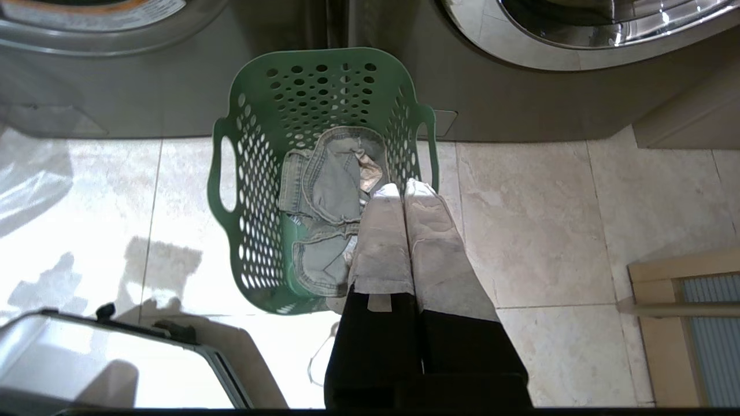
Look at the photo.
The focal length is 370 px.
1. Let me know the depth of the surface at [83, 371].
47.7 cm
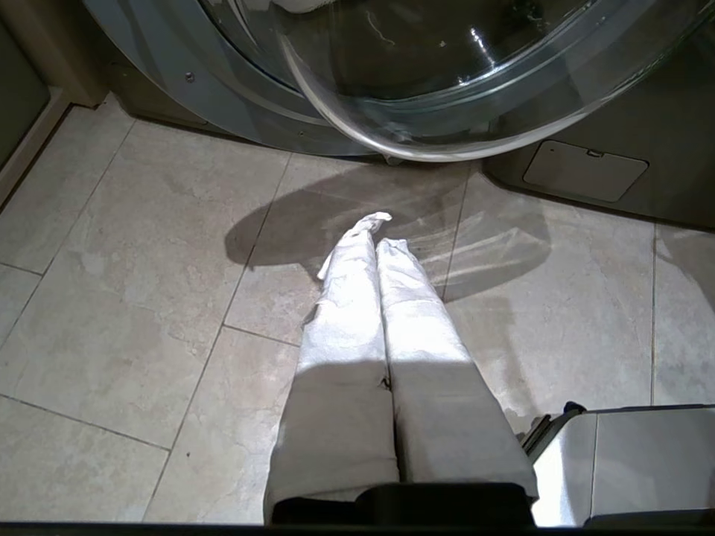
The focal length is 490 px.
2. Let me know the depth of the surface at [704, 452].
49.3 cm
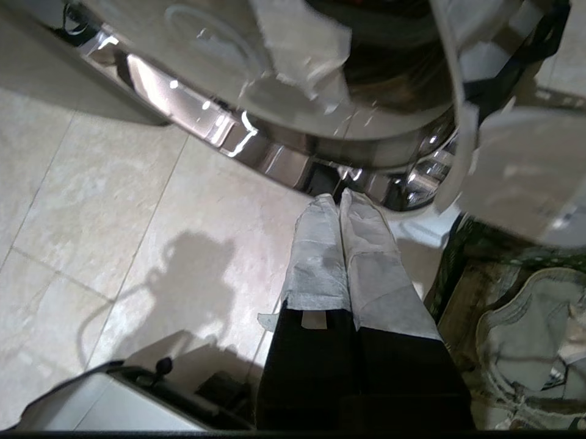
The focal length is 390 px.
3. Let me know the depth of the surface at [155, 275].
85.7 cm
